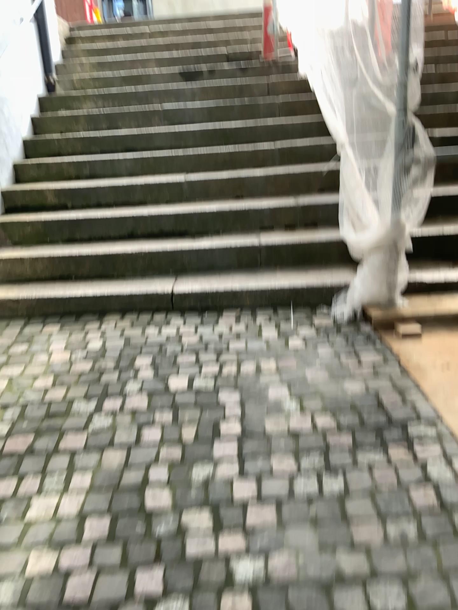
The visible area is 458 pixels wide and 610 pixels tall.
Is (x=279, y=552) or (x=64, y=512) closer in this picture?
(x=279, y=552)

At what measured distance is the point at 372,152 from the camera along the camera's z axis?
2.73 meters

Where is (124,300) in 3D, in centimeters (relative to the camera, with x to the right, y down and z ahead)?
(-61, 1, 300)

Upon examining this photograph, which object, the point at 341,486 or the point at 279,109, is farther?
the point at 279,109

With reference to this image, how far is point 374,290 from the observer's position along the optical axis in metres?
2.67

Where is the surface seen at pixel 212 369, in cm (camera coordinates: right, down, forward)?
(-7, 33, 235)

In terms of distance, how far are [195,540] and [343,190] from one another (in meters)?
2.50

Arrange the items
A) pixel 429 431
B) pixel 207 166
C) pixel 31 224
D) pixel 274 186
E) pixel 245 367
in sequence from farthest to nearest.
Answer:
pixel 207 166 → pixel 274 186 → pixel 31 224 → pixel 245 367 → pixel 429 431

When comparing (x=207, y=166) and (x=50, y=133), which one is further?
(x=50, y=133)

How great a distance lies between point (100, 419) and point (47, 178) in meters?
2.44

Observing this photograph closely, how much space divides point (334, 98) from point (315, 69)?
57 cm

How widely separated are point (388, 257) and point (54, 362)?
176 cm

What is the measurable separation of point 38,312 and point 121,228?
2.72 ft

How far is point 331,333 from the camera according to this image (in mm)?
2578

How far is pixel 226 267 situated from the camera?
3141 millimetres

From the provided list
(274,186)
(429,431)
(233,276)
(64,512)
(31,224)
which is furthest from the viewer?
(274,186)

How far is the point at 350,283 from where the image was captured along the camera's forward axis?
9.17ft

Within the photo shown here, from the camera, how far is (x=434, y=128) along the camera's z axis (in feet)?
13.2

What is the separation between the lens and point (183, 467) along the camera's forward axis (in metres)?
1.82

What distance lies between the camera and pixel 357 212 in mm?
3125

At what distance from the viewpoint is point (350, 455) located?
1.81m

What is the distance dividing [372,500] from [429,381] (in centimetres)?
68

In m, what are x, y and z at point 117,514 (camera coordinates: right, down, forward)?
(-0.36, 0.70, 1.64)
